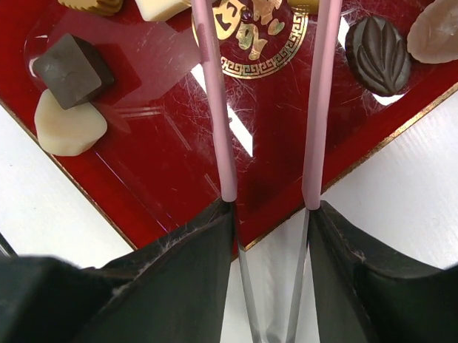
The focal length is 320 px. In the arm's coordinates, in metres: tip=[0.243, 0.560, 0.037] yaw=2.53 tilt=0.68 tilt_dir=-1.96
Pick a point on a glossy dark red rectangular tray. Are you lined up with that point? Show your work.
Glossy dark red rectangular tray: pixel (144, 174)
Where the gripper would land if lowered straight down: (276, 194)
Error right in the picture ~ -0.074 m
Error up in the picture ~ 0.006 m
Picture right, in the arm's axes = (cos(yaw), sin(yaw)) = (cos(2.53), sin(2.53)) = (-0.819, 0.574)
Picture up, in the arm's axes = (-sin(yaw), cos(yaw)) = (-0.574, -0.819)
Move = error right * picture right + error up * picture up = -0.074 * (-0.819, 0.574) + 0.006 * (-0.574, -0.819) = (0.057, -0.047) m
New position = tip + move = (0.243, 0.560) + (0.057, -0.047) = (0.300, 0.513) m
Distance to move = sqrt(0.057**2 + (-0.047)**2) = 0.074 m
Lined up (within 0.02 m)? 0.074 >= 0.02, so no
